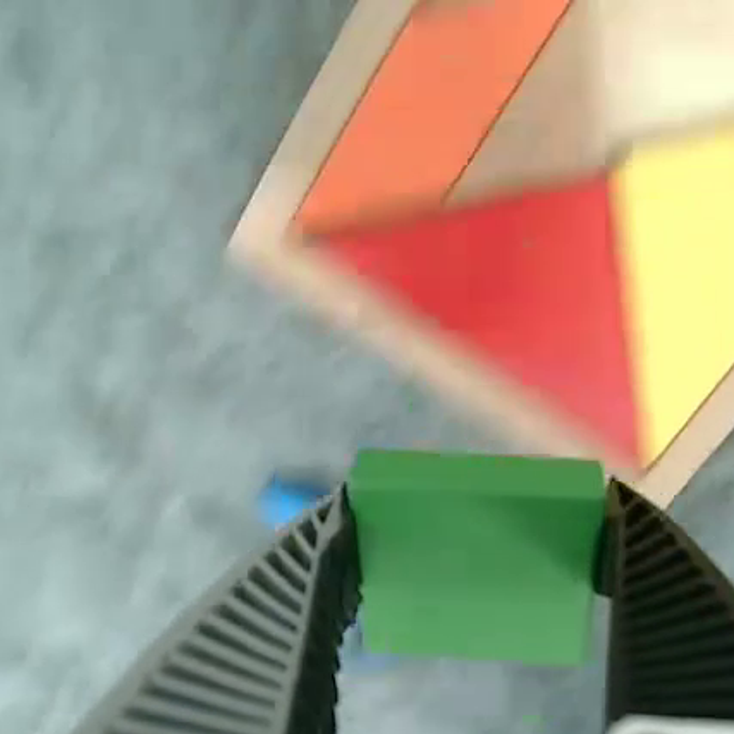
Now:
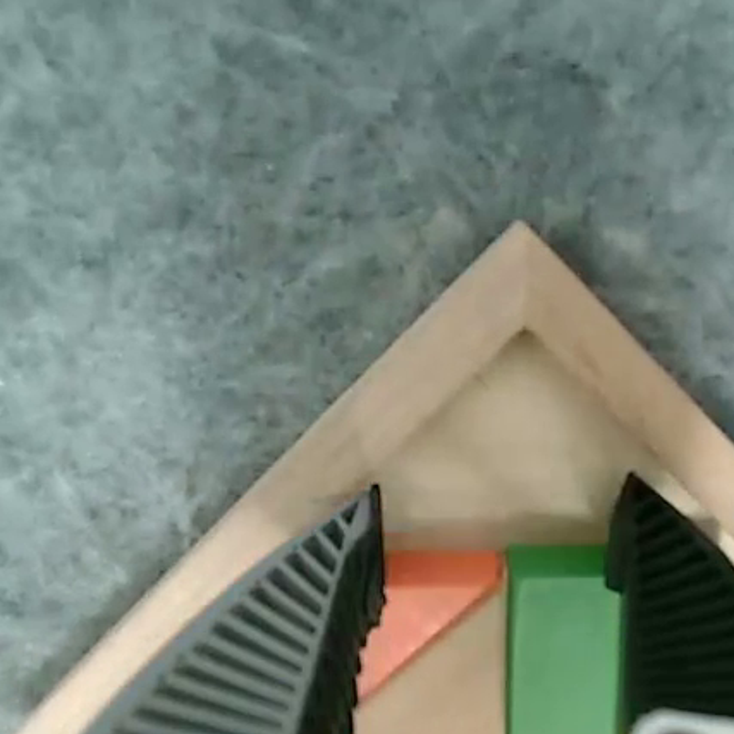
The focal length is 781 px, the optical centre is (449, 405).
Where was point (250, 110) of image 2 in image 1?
out of view
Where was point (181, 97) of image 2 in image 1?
out of view
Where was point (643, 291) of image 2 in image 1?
out of view
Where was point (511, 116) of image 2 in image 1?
out of view
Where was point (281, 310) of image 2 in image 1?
out of view
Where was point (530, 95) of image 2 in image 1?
out of view
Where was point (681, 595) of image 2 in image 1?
on the gripper
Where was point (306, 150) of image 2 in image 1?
out of view
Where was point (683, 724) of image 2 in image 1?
on the gripper
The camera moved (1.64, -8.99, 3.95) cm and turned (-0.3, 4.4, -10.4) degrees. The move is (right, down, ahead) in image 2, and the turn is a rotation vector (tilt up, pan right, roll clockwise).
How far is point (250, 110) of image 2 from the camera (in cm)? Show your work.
In image 1: out of view, so can't triangulate
Estimated depth ≈ 10.5 cm
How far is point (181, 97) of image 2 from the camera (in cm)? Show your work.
In image 1: out of view, so can't triangulate
Estimated depth ≈ 10.4 cm
